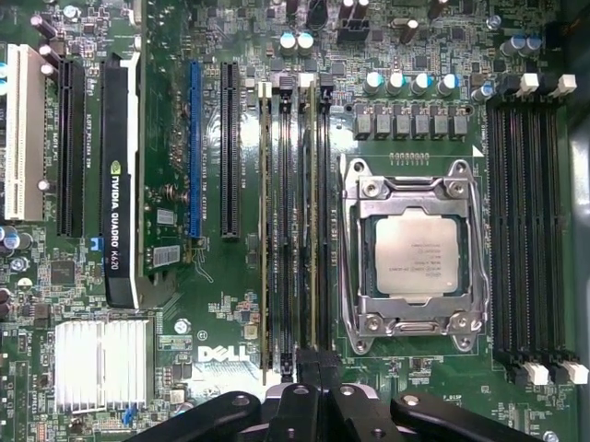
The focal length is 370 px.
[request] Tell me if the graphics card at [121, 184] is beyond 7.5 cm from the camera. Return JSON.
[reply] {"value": true}
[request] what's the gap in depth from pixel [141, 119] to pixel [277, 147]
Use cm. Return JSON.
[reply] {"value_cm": 7.0}
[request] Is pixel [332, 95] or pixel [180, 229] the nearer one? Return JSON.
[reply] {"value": "pixel [180, 229]"}
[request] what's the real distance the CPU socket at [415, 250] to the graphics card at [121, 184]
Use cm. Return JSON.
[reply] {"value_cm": 14.0}
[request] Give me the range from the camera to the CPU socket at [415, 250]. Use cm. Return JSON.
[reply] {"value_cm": 18.8}
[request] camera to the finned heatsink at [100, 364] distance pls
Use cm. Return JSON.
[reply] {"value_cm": 17.6}
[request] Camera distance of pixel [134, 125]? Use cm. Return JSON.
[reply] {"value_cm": 12.2}
